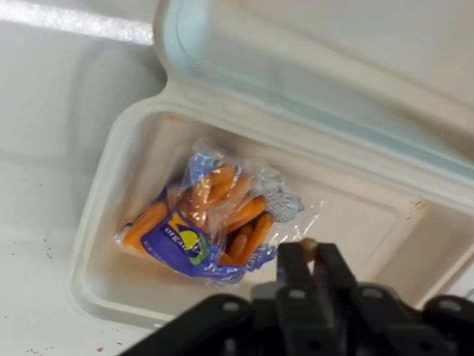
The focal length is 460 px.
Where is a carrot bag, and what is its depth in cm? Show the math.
Pixel: (213, 227)
Endpoints: (183, 274), (261, 162)
Span in the image = √((261 - 183)² + (274 - 162)²) = 136 px
Actual span ≈ 8.5 cm
Distance = focal length · actual span / span in the image = 460 · 8.5 / 136 = 28.8 cm
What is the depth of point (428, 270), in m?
0.324
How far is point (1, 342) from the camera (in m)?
0.375
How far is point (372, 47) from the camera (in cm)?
24.7
